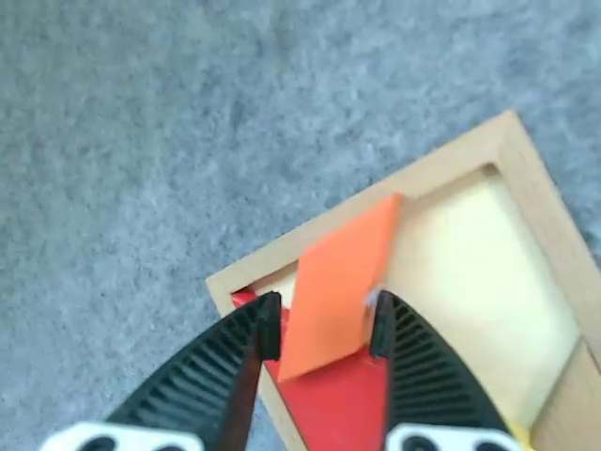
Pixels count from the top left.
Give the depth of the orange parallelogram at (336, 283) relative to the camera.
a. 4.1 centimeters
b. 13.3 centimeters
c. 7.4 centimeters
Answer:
b. 13.3 centimeters
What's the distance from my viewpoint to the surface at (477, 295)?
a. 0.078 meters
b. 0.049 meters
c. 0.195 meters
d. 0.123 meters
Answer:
d. 0.123 meters
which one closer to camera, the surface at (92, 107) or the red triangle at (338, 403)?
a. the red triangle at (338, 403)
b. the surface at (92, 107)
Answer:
a. the red triangle at (338, 403)
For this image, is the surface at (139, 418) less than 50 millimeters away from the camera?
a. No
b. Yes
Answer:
a. No
